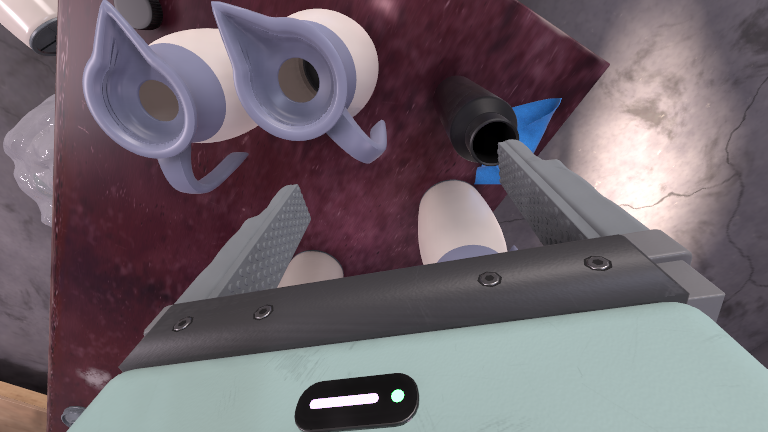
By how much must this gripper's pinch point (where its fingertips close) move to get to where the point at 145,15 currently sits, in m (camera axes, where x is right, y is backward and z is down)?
(-0.375, -0.320, -0.290)

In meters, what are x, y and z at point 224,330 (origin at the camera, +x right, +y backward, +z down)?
(-0.035, -0.072, 0.025)

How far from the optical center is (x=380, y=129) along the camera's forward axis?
0.444m

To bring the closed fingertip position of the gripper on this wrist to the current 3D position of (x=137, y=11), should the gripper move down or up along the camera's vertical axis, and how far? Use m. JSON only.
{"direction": "up", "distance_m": 0.295}

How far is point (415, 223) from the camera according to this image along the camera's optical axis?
0.686m

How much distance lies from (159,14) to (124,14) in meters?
0.048

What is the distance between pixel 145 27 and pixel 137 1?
0.034m

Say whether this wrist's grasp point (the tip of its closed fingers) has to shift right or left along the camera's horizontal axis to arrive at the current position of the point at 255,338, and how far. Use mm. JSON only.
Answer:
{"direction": "left", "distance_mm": 34}

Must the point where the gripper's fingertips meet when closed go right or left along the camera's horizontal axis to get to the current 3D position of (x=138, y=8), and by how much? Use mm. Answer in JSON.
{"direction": "left", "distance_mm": 383}

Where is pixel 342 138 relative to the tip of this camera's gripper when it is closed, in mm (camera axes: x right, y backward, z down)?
(-51, -154, -62)

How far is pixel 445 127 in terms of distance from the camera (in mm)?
410

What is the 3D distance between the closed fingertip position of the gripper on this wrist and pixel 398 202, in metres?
0.481

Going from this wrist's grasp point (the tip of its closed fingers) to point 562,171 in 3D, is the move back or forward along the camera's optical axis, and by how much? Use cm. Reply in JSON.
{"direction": "back", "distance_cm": 6.0}

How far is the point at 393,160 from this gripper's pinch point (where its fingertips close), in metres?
0.447

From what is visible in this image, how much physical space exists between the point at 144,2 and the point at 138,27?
39 mm

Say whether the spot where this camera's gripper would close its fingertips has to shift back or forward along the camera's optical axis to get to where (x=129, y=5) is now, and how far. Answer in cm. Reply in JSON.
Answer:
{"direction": "forward", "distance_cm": 31.4}

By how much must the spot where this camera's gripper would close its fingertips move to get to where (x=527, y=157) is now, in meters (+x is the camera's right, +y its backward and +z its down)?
(0.055, 0.041, -0.007)

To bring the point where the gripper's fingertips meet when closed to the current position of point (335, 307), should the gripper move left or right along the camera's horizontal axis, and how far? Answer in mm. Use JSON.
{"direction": "left", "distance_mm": 18}

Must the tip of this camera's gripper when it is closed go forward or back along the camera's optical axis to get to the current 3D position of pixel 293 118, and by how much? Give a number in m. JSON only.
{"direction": "forward", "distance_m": 0.154}

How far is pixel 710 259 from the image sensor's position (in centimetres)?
150.6
